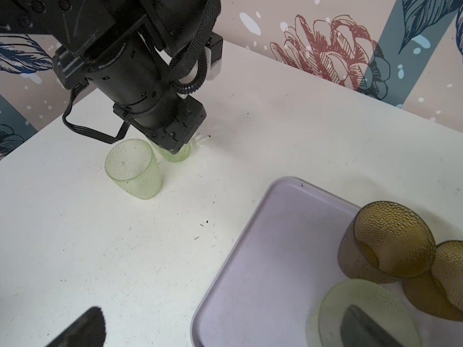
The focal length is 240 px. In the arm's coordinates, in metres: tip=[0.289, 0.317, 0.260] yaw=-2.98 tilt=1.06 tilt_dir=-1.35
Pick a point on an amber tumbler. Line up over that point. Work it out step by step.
Amber tumbler: at (387, 247)
Going straight down, the gripper lands at: (243, 339)
Offset right in the image ≈ 0.189 m
Offset up in the image ≈ 0.090 m
Image right, in the arm's axes = (cos(yaw), sin(yaw)) = (cos(-2.98), sin(-2.98)) = (-0.987, -0.161)
Image up, in the arm's axes = (-sin(yaw), cos(yaw)) = (0.161, -0.987)
Move = offset right * image right + offset up * image up = 0.189 * (-0.987, -0.161) + 0.090 * (0.161, -0.987) = (-0.172, -0.119) m
Goal = tip + move = (0.289, 0.317) + (-0.172, -0.119) = (0.117, 0.198) m
Length of the move = sqrt((-0.172)^2 + (-0.119)^2) = 0.209 m
Lined up to begin with (within 0.02 m)? 0.209 >= 0.02, so no
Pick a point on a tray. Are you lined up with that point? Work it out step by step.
Tray: at (280, 269)
Going straight down, the gripper lands at: (243, 339)
Offset right in the image ≈ 0.057 m
Offset up in the image ≈ 0.077 m
Image right, in the arm's axes = (cos(yaw), sin(yaw)) = (cos(-2.98), sin(-2.98)) = (-0.987, -0.161)
Image up, in the arm's axes = (-sin(yaw), cos(yaw)) = (0.161, -0.987)
Move = offset right * image right + offset up * image up = 0.057 * (-0.987, -0.161) + 0.077 * (0.161, -0.987) = (-0.044, -0.085) m
Goal = tip + move = (0.289, 0.317) + (-0.044, -0.085) = (0.245, 0.232) m
Length of the move = sqrt((-0.044)^2 + (-0.085)^2) = 0.096 m
Lined up (within 0.02 m)? 0.096 >= 0.02, so no
